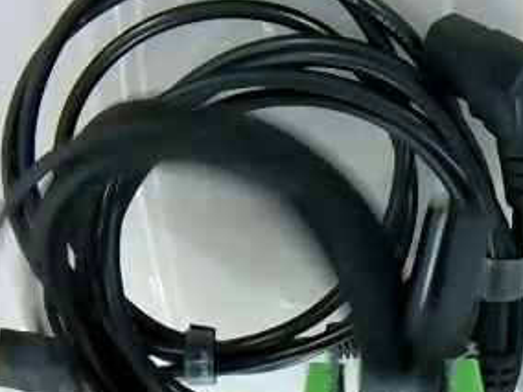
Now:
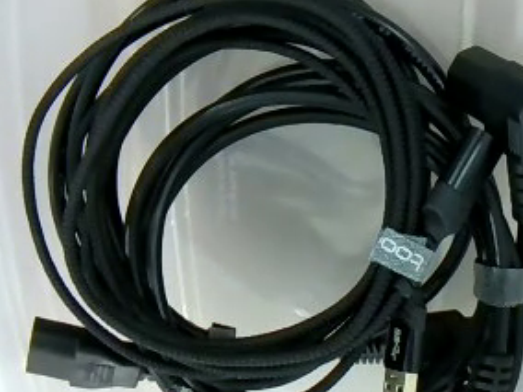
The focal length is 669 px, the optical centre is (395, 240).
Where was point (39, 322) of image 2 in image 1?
[5, 334]
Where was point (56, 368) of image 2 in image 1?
[25, 382]
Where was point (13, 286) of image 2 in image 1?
out of view
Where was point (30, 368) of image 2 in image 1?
out of view
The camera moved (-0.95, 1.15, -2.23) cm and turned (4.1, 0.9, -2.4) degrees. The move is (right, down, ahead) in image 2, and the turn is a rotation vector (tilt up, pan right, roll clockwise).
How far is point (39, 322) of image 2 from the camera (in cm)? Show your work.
Same point in image 1: (5, 334)
Lens distortion: too large to triangulate
Depth by eye ≈ 22.3 cm
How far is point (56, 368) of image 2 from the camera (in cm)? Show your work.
Same point in image 1: (25, 382)
Lens distortion: too large to triangulate
Depth by eye ≈ 22.4 cm
